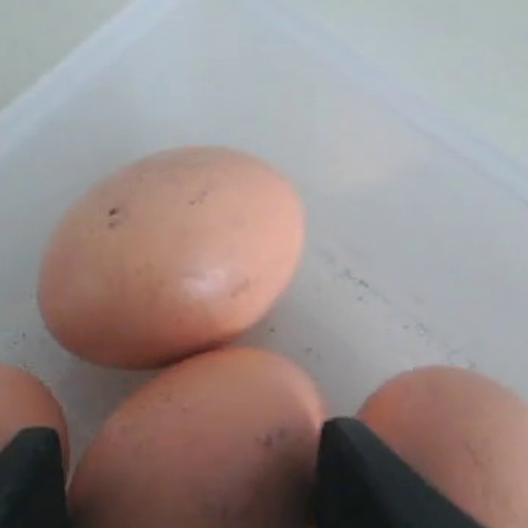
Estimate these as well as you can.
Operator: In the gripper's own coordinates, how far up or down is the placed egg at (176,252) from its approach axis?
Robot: 1.2 inches up
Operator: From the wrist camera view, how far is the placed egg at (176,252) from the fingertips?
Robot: 1.5 inches
